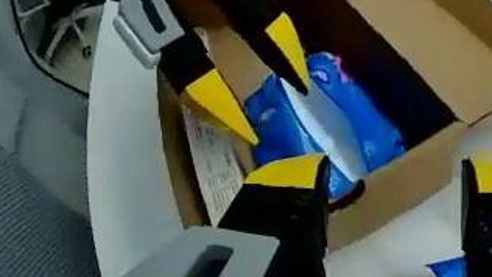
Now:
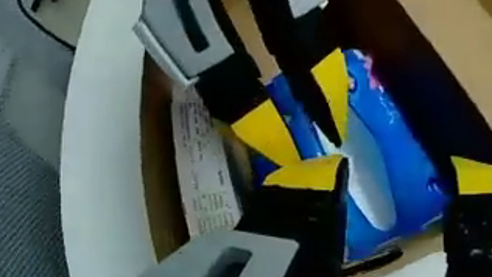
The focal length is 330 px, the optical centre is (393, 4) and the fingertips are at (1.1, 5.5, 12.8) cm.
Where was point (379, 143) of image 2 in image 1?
[347, 115]
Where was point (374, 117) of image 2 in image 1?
[343, 97]
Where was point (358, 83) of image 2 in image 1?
[331, 76]
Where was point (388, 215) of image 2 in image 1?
[360, 169]
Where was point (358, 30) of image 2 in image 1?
[331, 41]
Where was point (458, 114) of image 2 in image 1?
[414, 88]
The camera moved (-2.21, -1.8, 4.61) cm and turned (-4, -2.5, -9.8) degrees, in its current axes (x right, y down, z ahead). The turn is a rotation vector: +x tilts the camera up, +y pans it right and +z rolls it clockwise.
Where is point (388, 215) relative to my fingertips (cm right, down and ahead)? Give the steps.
Same point in image 1: (360, 169)
Lens distortion: too large to triangulate
Depth by eye: about 13.4 cm
Right of the camera: about -0.2 cm
Down from the camera: about 10.1 cm
From the fingertips = (right, down, depth) - fingertips = (-0.2, 10.1, 13.4) - (1.1, 5.5, 12.8) = (-1.3, 4.6, 0.6) cm
Between the fingers? no
